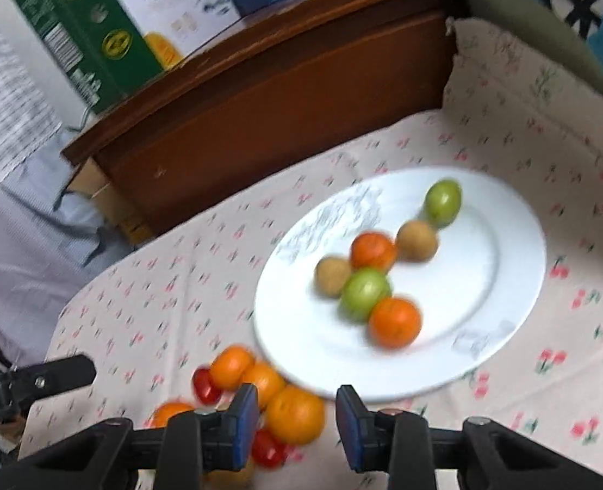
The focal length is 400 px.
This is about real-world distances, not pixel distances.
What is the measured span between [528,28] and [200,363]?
36.2cm

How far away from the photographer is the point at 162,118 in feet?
1.386

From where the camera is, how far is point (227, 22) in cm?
55.3

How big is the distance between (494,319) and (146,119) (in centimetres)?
40.0

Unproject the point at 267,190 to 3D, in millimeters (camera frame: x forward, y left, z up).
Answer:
(440, 37, 60)

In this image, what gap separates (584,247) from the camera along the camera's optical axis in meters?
0.216

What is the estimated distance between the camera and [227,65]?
1.220 ft

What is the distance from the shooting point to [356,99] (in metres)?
0.414

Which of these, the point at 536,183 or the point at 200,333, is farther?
the point at 200,333

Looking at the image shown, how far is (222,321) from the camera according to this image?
321 millimetres

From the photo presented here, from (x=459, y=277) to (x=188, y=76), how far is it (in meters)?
0.318

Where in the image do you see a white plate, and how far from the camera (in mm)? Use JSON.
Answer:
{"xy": [499, 281], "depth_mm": 221}

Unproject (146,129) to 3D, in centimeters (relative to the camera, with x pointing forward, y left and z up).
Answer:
(42.9, 17.5, 13.7)

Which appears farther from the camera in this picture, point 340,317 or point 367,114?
point 367,114

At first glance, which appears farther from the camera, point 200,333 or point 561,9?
point 200,333

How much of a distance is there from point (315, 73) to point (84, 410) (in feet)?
1.326

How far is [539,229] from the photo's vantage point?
225mm

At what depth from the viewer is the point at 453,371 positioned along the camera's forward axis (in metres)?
0.189
